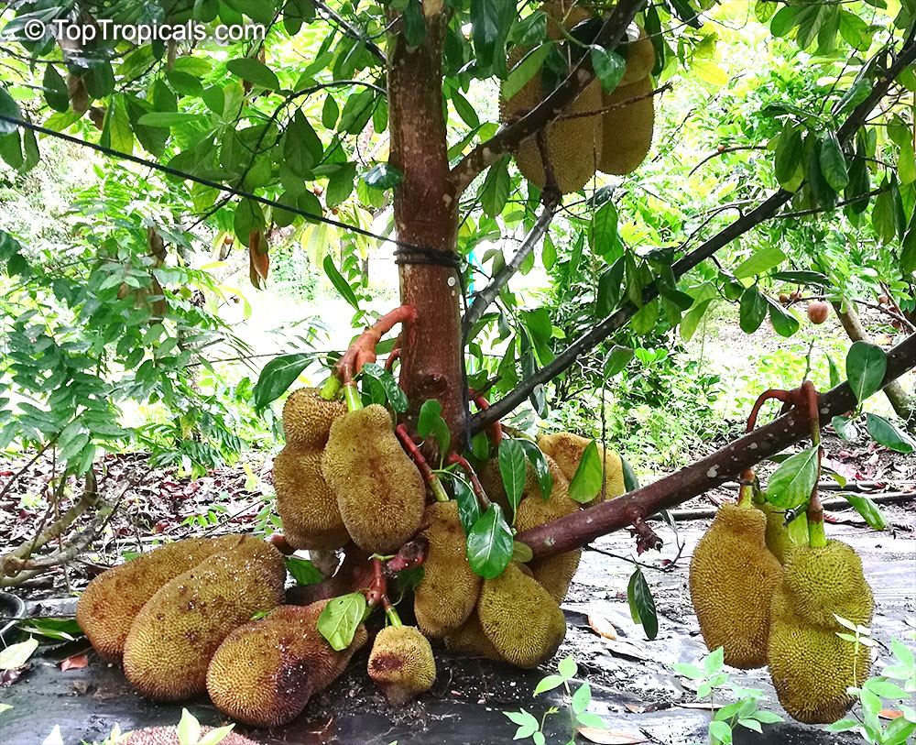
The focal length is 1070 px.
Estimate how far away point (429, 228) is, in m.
2.487
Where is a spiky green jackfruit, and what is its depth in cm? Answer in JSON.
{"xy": [736, 585], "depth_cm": 220.1}
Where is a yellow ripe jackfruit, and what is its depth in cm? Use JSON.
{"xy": [201, 617], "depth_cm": 228.8}
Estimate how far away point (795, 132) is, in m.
2.224
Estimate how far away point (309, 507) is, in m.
2.359
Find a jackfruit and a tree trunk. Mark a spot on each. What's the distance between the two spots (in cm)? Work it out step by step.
Jackfruit: at (135, 590), depth: about 242.2 cm
Tree trunk: at (428, 227), depth: about 248.6 cm
Gap across the image: about 105.8 cm
Depth gap = 248.6 - 242.2 = 6.4 cm
Straight-line distance = sqrt(gap across the image^2 + depth gap^2) = sqrt(105.8^2 + 6.4^2) = 106.0 cm
